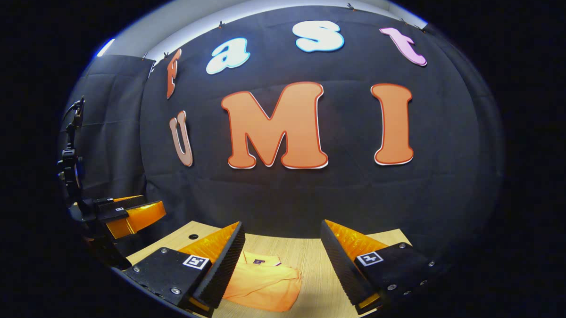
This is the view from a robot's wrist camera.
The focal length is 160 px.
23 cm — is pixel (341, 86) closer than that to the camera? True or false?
False
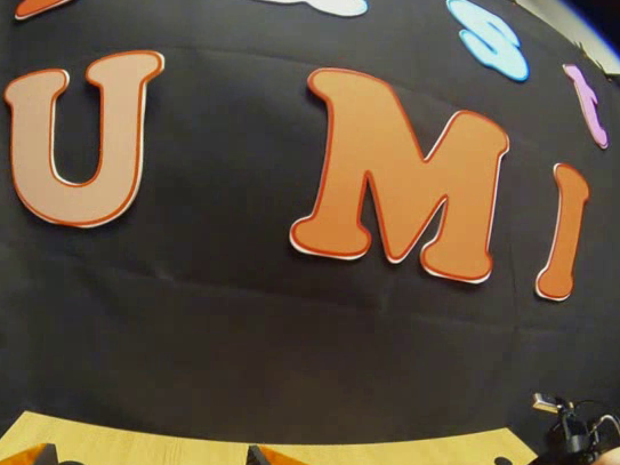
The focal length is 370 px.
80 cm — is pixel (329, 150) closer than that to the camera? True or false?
True
